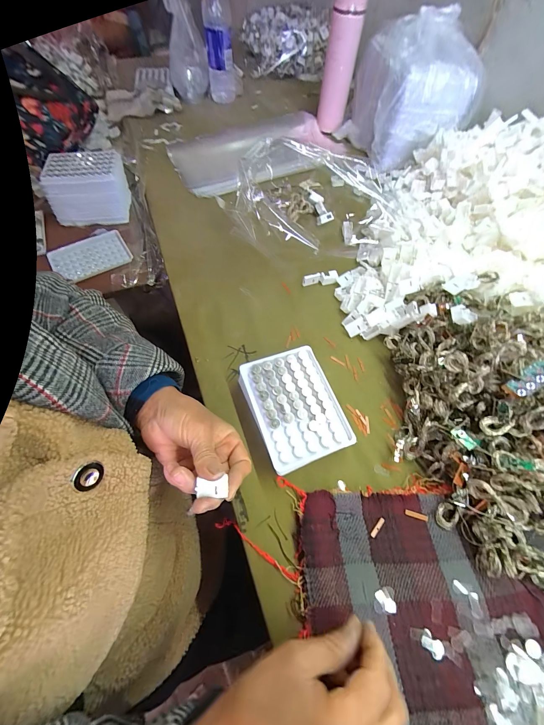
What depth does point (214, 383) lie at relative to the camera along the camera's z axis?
1.242ft

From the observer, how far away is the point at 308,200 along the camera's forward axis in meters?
0.55

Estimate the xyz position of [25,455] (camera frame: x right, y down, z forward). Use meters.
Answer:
(-0.183, 0.069, 0.217)

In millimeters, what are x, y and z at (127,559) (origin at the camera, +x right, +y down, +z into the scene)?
(-113, 154, 227)

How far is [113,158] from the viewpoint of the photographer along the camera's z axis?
0.56 meters

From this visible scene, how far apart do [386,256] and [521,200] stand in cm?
20.8

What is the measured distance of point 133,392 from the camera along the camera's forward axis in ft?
0.99

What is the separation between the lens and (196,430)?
27.3 cm

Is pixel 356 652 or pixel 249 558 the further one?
pixel 249 558

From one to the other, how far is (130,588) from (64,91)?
0.94 meters

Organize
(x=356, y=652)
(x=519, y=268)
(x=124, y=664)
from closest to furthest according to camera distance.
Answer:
(x=356, y=652) → (x=124, y=664) → (x=519, y=268)

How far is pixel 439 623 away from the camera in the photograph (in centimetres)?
25.5

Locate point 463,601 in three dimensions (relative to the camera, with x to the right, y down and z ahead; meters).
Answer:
(0.171, 0.213, 0.260)

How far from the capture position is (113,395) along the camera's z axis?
0.978 ft

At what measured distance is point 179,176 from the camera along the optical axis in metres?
0.62

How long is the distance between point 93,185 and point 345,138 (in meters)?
0.56

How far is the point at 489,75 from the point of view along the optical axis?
48.9 cm

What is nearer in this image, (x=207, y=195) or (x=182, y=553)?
(x=182, y=553)

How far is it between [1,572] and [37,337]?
0.17m

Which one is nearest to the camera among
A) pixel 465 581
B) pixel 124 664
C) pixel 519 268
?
pixel 465 581

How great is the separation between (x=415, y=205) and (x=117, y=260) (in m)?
0.55

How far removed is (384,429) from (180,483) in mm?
240

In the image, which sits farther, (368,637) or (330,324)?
(330,324)
